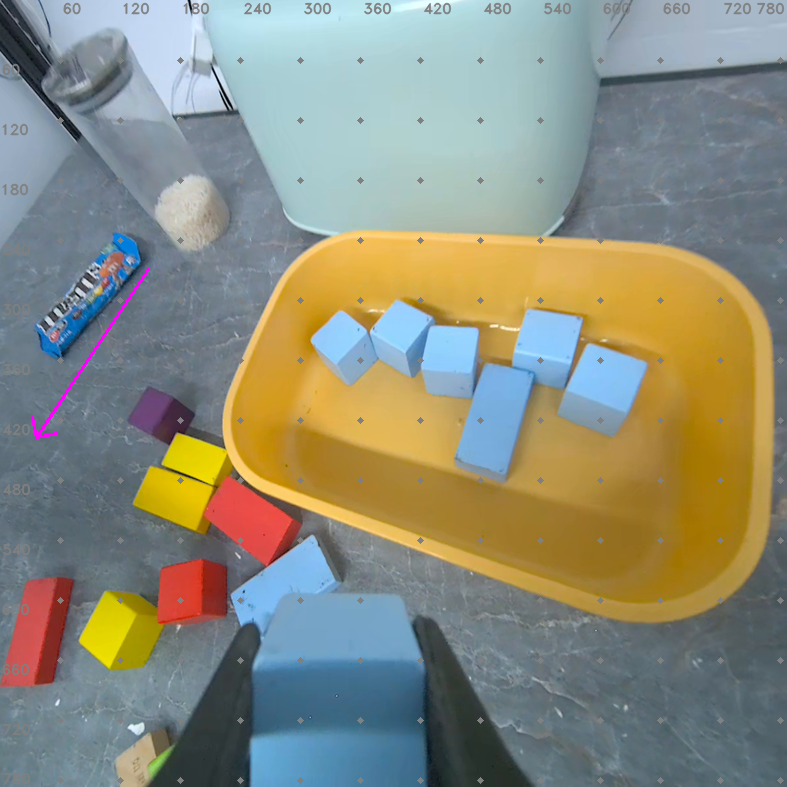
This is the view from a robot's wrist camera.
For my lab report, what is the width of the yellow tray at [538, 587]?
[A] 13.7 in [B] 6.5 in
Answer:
B
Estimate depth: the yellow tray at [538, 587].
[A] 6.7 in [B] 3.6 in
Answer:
A
